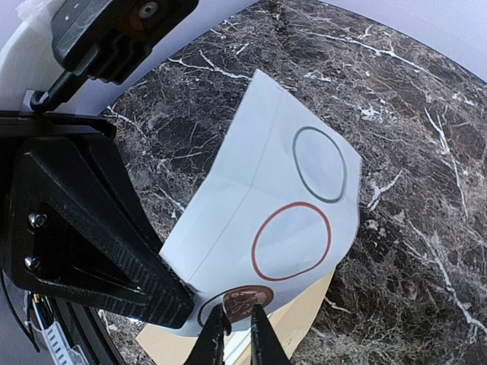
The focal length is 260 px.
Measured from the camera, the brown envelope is 236 mm away.
